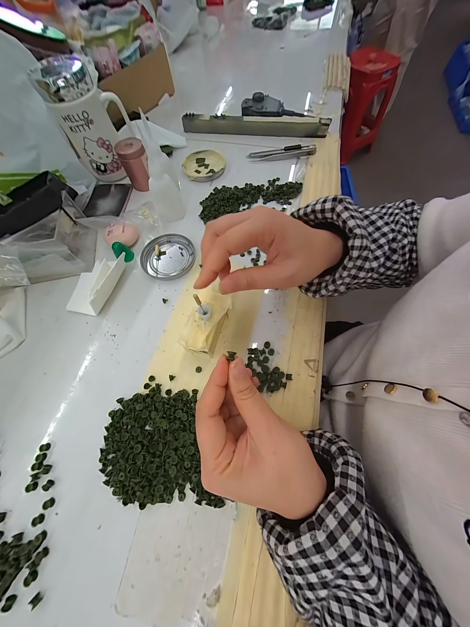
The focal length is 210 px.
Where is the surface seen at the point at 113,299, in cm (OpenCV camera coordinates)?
(-17.0, -2.2, 29.1)

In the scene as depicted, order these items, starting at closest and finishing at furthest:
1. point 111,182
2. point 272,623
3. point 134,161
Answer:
point 272,623, point 134,161, point 111,182

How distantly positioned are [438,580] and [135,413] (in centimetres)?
26.4

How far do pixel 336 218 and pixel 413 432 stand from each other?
7.66 inches

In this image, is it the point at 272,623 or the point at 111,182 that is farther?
the point at 111,182

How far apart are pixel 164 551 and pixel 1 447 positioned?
0.20 metres

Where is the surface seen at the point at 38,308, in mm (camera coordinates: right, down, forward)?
(-270, -8, 285)

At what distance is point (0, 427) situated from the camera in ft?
0.77

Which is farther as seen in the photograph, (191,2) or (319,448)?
(191,2)

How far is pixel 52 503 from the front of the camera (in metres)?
0.20

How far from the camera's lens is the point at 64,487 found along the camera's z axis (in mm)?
211

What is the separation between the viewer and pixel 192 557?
0.19 meters

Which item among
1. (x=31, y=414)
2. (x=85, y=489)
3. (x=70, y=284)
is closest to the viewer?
(x=85, y=489)

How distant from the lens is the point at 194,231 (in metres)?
0.33

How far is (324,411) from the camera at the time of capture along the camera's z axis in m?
0.31

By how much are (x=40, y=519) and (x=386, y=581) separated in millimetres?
290

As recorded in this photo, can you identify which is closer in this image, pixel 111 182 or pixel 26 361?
pixel 26 361

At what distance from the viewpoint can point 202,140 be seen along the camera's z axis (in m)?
0.42

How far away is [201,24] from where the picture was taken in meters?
0.62

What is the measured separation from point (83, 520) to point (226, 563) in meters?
0.14

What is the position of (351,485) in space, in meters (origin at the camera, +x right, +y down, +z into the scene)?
(0.077, 0.113, 0.140)

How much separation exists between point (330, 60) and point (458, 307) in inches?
29.03

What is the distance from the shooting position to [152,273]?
30.2cm
